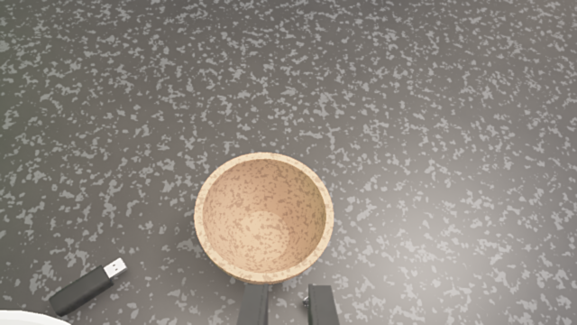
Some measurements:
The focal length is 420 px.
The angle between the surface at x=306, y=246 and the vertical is 30 deg.
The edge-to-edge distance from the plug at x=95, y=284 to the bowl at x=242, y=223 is 57 millimeters.
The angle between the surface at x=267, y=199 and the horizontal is 50 deg.
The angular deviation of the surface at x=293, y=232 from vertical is 44 deg.
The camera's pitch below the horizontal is 59 deg.
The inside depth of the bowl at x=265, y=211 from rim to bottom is 43 millimeters.
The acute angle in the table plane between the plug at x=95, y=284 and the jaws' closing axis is 38 deg.
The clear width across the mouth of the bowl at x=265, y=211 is 80 millimeters.
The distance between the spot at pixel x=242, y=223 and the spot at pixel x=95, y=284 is 105 millimeters.
